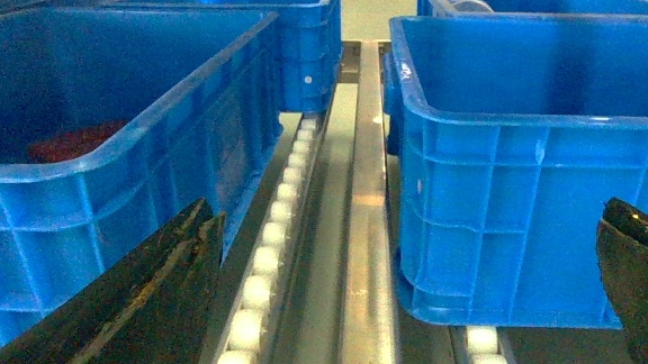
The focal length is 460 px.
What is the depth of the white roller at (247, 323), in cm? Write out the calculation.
Physical span ≈ 3.0 cm
Edge pixels: (243, 348), (250, 308)
Span in pixels = sqrt((250 - 243)^2 + (348 - 308)^2) = 41 px
Distance from the camera = focal length * physical span / span in pixels = 460 * 3.0 / 41 = 33.7 cm
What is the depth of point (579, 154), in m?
0.27
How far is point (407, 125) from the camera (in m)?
0.29
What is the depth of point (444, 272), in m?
0.31
